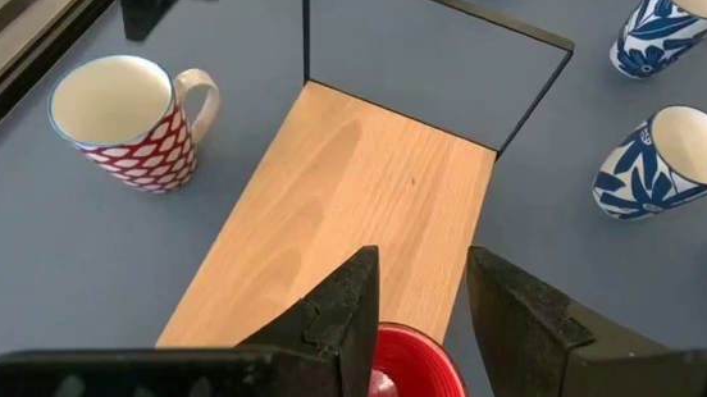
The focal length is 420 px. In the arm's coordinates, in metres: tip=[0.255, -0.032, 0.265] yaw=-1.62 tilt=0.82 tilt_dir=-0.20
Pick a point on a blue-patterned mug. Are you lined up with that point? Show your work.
Blue-patterned mug: at (674, 162)
Where the gripper would land if lowered straight down: (348, 355)
Error right in the image ≈ 0.272 m
Error up in the image ≈ 0.154 m
Image right, in the arm's axes = (cos(yaw), sin(yaw)) = (cos(-1.62), sin(-1.62)) = (-0.049, -0.999)
Image up, in the arm's axes = (-sin(yaw), cos(yaw)) = (0.999, -0.049)
Move = error right · image right + error up · image up = 0.272 · (-0.049, -0.999) + 0.154 · (0.999, -0.049) = (0.141, -0.279) m
Goal = tip + move = (0.255, -0.032) + (0.141, -0.279) = (0.396, -0.311) m
Distance to move = √(0.141² + (-0.279)²) = 0.313 m
Lined up (within 0.02 m)? 0.313 ≥ 0.02, so no
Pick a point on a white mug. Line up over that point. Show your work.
White mug: at (117, 112)
Where the gripper would land if lowered straight down: (348, 355)
Error right in the image ≈ -0.186 m
Error up in the image ≈ 0.156 m
Image right, in the arm's axes = (cos(yaw), sin(yaw)) = (cos(-1.62), sin(-1.62)) = (-0.049, -0.999)
Image up, in the arm's axes = (-sin(yaw), cos(yaw)) = (0.999, -0.049)
Move = error right · image right + error up · image up = -0.186 · (-0.049, -0.999) + 0.156 · (0.999, -0.049) = (0.165, 0.178) m
Goal = tip + move = (0.255, -0.032) + (0.165, 0.178) = (0.420, 0.146) m
Distance to move = √(0.165² + 0.178²) = 0.243 m
Already lined up (within 0.02 m)? 0.243 ≥ 0.02, so no
